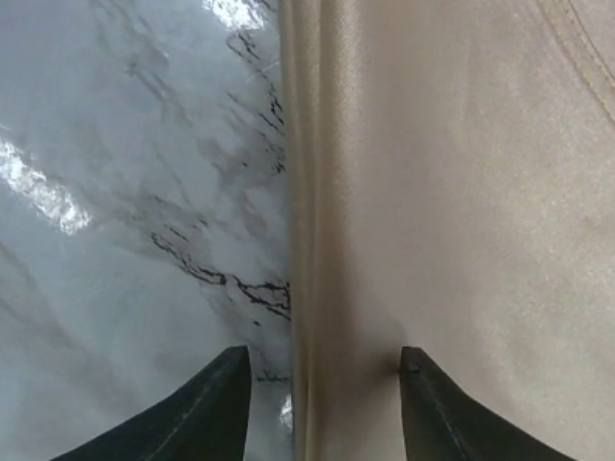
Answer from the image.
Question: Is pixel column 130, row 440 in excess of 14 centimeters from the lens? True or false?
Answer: False.

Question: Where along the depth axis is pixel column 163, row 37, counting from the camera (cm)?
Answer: 14.1 centimeters.

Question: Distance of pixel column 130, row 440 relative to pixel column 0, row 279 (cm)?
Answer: 8.0 centimeters.

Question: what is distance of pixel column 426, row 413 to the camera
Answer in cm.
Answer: 10.0 centimeters.

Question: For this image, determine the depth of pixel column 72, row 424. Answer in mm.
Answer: 160 millimeters.

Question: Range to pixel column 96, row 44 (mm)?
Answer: 140 millimeters.

